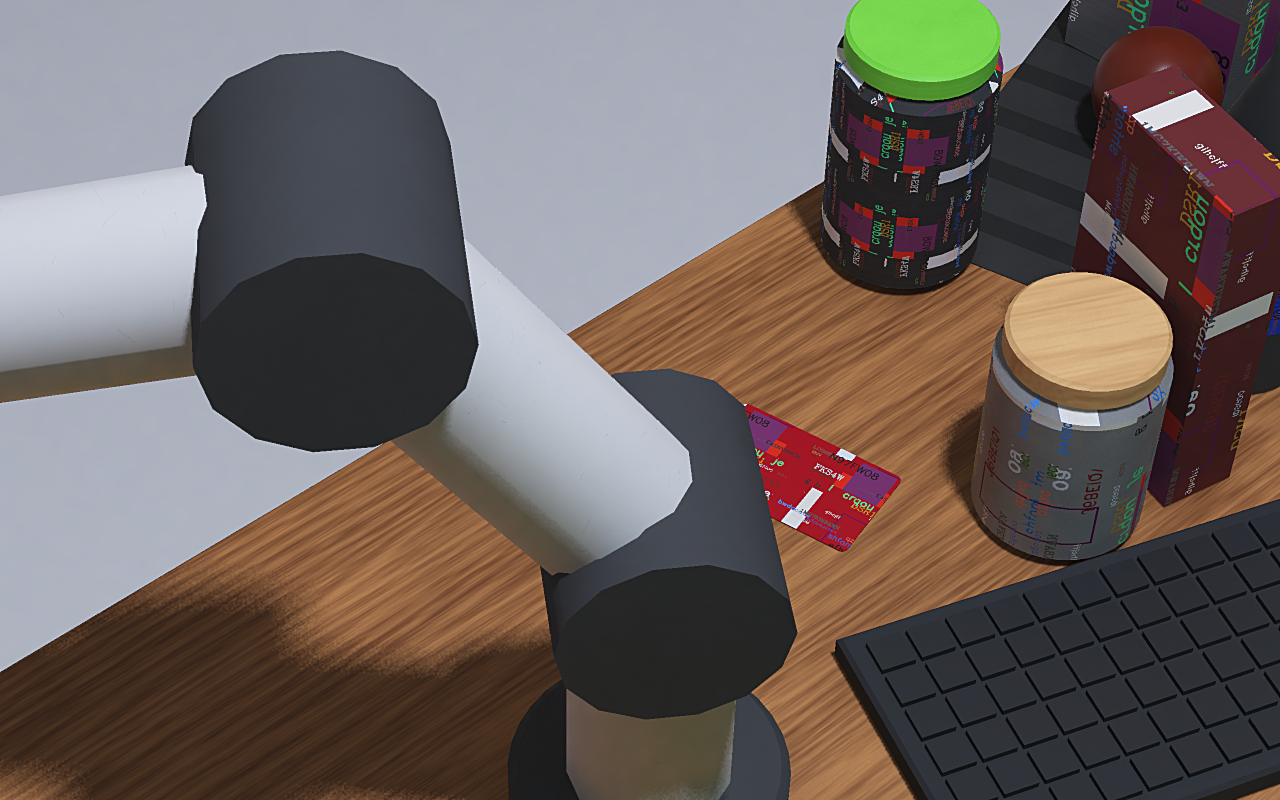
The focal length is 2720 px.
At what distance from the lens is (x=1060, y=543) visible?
3.956 ft

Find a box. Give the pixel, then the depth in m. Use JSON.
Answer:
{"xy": [1190, 255], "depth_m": 1.150}

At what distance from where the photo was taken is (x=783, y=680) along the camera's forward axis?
1173 mm

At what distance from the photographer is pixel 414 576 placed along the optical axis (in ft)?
3.965

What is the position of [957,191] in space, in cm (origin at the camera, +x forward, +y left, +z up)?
(129.1, -15.1, 9.9)

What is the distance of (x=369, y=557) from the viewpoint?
121.6 centimetres

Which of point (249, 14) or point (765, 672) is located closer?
point (765, 672)

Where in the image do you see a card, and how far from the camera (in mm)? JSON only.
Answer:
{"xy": [817, 482], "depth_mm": 1250}

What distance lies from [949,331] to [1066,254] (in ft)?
0.273

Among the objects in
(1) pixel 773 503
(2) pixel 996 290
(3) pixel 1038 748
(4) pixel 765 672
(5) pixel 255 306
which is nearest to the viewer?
(5) pixel 255 306

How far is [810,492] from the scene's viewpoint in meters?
1.246

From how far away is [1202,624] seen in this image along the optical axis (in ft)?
3.859

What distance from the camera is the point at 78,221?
86.2 cm

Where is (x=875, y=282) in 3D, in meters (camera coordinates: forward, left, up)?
(1.330, -0.115, 0.058)

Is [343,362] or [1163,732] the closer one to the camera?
[343,362]

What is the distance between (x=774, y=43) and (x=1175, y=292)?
62.49 inches

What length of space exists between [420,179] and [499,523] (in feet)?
0.479

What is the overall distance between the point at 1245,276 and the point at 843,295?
244 millimetres

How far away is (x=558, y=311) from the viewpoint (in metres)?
2.458
